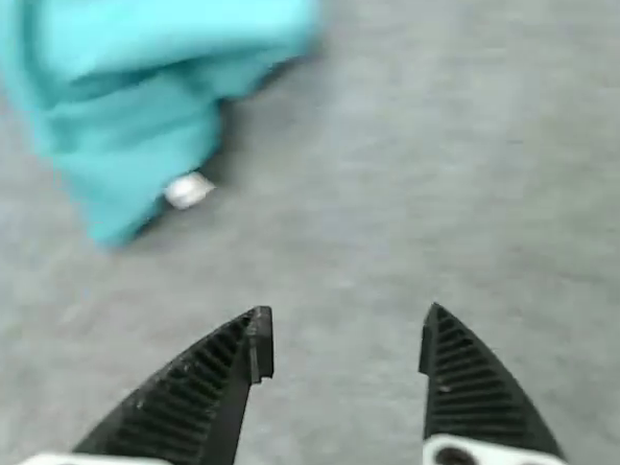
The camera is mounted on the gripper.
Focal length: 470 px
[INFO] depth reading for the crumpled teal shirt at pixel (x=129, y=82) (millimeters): 224
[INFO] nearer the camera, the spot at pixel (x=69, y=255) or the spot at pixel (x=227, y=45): spot at pixel (x=227, y=45)
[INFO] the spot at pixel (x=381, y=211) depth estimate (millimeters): 258
